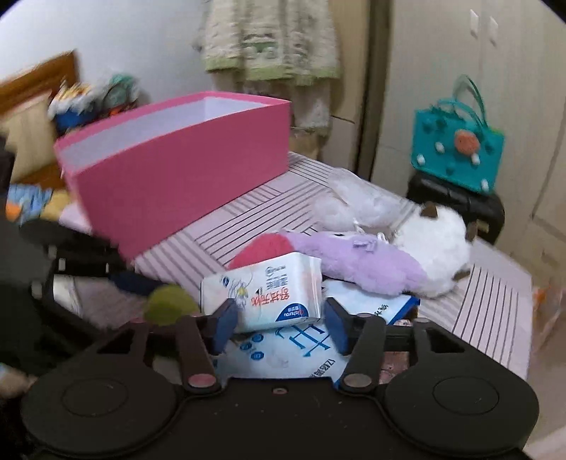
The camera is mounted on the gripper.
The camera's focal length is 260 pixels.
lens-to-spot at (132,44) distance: 89.7 centimeters
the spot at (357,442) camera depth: 3.6 centimeters
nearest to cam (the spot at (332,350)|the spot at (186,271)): the spot at (332,350)
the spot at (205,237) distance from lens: 27.3 centimeters
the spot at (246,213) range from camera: 30.9 centimeters
